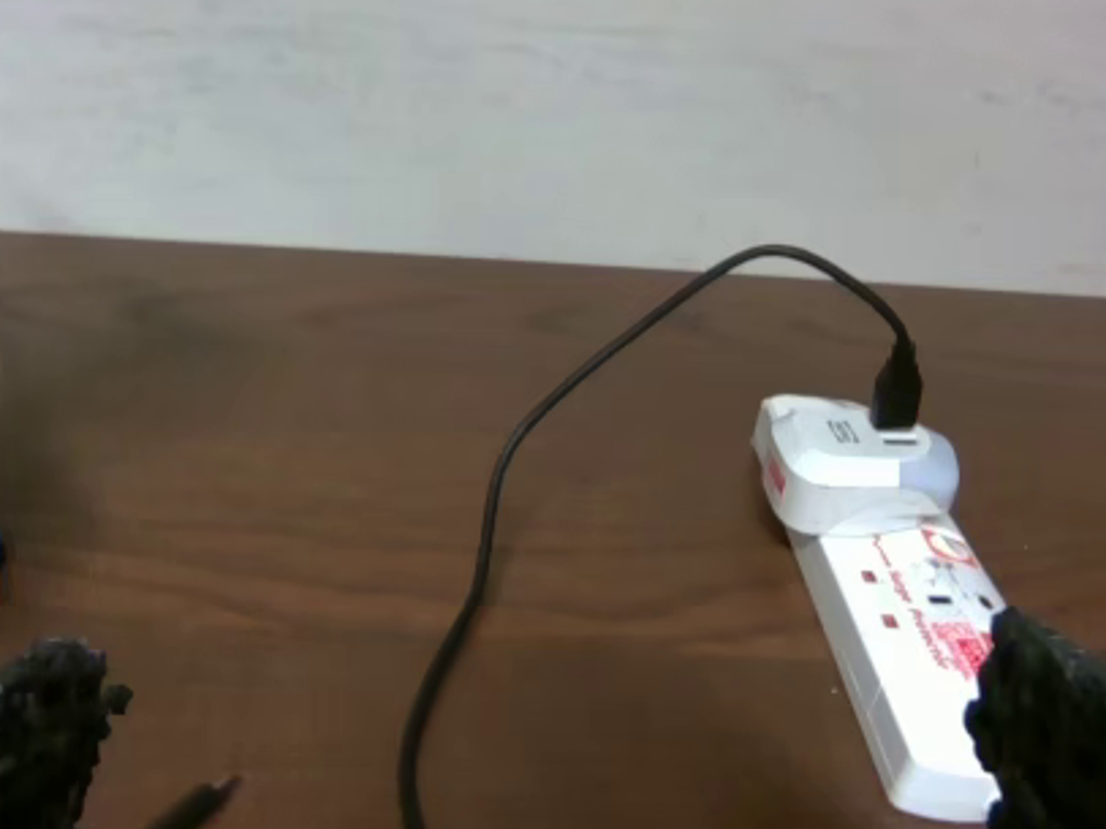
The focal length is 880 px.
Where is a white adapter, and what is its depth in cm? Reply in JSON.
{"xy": [860, 482], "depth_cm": 34.0}
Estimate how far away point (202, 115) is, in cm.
57.8
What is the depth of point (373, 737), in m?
0.277
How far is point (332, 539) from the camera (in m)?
0.355
